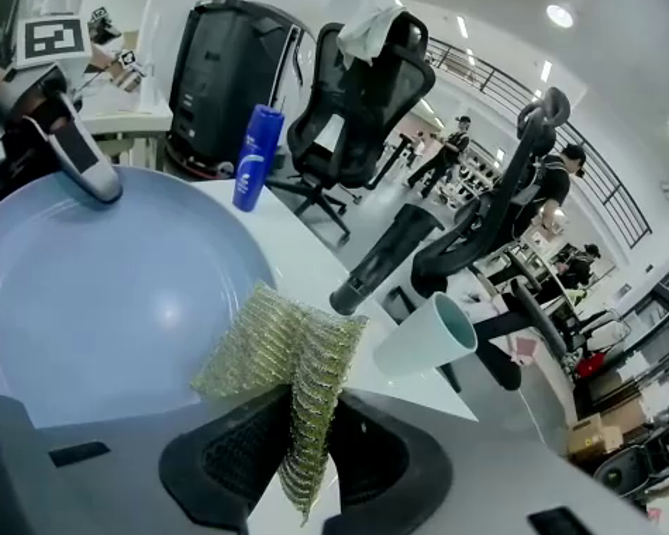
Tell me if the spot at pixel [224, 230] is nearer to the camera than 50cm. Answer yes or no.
Yes
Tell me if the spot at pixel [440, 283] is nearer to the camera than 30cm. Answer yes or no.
No
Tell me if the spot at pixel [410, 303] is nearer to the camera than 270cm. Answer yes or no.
Yes
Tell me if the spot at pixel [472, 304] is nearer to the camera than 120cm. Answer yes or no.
Yes
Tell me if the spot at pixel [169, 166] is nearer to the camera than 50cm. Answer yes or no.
No
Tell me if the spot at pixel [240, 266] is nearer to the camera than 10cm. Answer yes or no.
No
